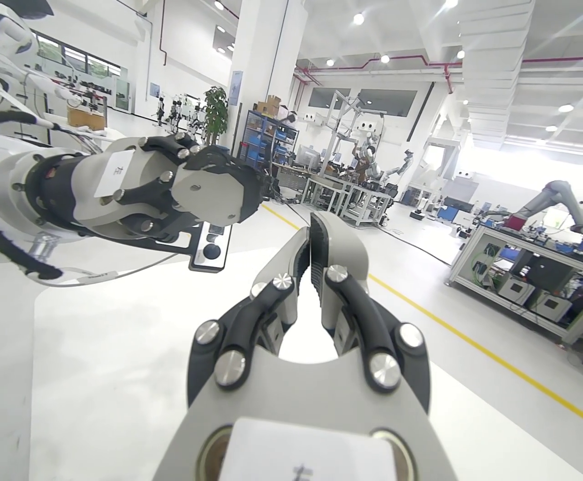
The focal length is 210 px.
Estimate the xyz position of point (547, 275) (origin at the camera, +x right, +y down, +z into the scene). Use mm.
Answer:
(2808, 598, 2381)

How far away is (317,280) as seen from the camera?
0.372 ft

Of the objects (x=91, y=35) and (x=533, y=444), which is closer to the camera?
(x=533, y=444)

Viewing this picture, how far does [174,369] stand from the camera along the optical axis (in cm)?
32.4

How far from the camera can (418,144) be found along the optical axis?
5.866m

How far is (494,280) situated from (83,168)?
3731mm

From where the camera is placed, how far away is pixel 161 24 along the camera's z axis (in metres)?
5.157

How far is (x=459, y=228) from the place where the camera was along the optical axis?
18.550 feet

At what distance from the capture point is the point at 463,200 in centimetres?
579.6

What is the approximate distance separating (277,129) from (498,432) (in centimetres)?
529.4

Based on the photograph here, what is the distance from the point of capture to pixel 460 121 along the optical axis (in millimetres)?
5927

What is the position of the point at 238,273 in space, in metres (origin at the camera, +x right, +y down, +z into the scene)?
(-0.209, 0.146, 0.603)

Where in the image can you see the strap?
(292,207)

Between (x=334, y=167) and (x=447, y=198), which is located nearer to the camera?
(x=334, y=167)

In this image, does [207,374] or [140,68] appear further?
[140,68]

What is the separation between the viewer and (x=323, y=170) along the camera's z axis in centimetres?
461.8

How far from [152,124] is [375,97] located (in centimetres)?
653.7

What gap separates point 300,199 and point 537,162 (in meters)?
5.875
